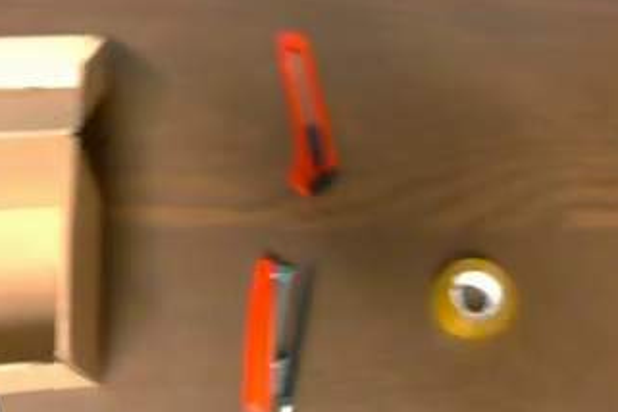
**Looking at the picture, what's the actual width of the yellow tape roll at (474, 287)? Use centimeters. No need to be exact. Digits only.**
6

